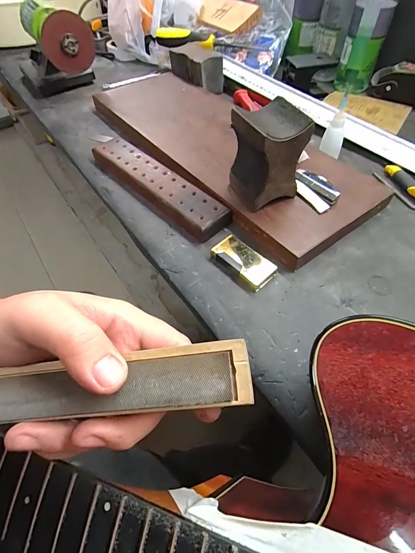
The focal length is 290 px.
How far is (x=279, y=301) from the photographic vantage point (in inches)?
11.88

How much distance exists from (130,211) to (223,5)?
0.581 meters

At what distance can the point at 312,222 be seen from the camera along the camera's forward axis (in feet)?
1.100

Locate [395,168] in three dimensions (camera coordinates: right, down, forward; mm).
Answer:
(260, -150, 408)

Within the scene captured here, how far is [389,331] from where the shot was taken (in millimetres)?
147

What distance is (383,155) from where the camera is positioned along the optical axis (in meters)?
0.433

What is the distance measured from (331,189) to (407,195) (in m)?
0.122

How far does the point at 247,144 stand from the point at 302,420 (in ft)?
0.857

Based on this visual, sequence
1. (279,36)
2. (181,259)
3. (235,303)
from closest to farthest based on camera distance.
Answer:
(235,303), (181,259), (279,36)

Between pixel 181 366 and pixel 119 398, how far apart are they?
0.120ft

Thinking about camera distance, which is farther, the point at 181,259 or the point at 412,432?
the point at 181,259

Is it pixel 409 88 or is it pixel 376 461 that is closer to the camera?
pixel 376 461

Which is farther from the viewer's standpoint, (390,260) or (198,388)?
(390,260)

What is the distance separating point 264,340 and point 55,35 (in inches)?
24.14

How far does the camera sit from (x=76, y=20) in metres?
0.500

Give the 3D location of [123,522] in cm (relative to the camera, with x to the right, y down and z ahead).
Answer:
(-4.6, 13.5, 16.2)

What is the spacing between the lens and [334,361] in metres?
0.153

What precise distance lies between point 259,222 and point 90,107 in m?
0.468

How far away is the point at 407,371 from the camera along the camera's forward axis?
0.138 meters

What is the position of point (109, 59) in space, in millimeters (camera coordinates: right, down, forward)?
(-235, -520, 706)

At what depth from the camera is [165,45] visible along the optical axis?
613mm

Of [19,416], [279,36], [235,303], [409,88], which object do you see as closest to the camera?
[19,416]

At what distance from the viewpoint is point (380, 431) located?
0.135 metres
